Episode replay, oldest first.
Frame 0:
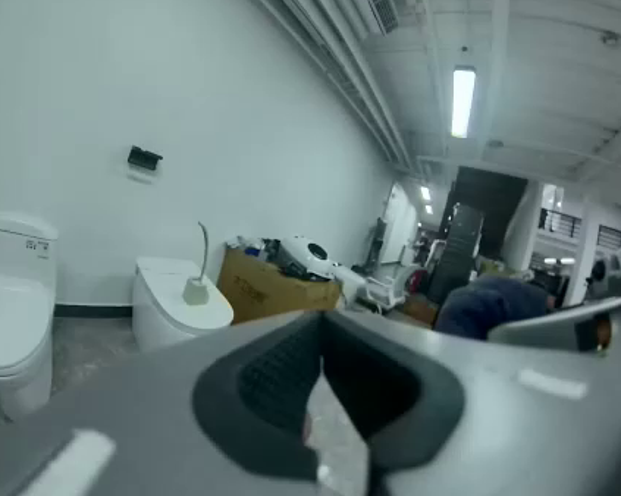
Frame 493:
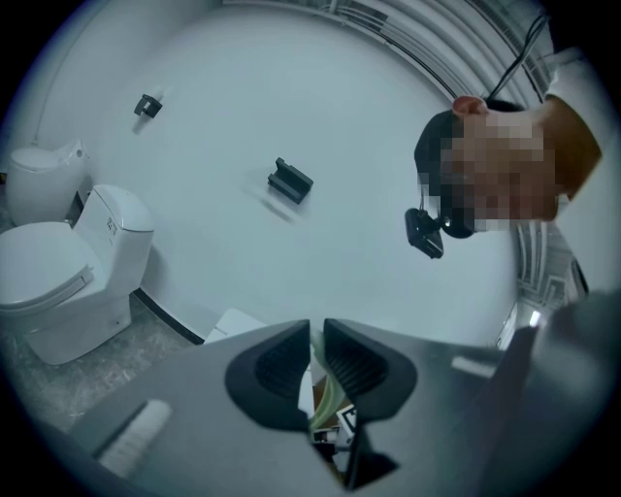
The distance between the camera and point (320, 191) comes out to 0.65 m.
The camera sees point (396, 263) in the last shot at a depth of 0.75 m.
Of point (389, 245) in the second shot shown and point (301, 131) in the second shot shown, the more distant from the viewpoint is point (389, 245) in the second shot shown.
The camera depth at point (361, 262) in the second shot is 0.72 m.
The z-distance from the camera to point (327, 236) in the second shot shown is 0.68 m.
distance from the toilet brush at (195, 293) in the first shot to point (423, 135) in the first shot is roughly 4.11 m
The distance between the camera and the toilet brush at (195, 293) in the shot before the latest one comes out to 1.07 m.
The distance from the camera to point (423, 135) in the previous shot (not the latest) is 3.35 m.
